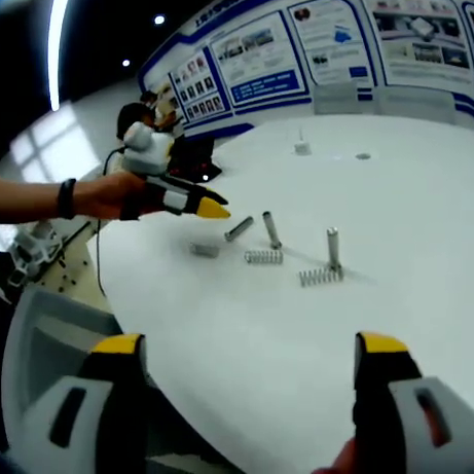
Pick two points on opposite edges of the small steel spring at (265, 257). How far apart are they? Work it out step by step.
True span ≈ 5.2 cm
Opposite edges: (245, 257), (282, 257)
Span in the image = 282 - 245 = 37 px
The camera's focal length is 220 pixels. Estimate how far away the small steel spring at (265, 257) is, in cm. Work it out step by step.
Depth = focal length · true span / span in the image = 220 · 5.2 / 37 = 30.9 cm
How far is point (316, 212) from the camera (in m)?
0.343
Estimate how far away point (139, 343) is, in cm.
9.3
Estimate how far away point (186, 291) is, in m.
0.291
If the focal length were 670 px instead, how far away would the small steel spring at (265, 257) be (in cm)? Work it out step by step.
Depth = focal length · true span / span in the image = 670 · 5.2 / 37 = 94.2 cm
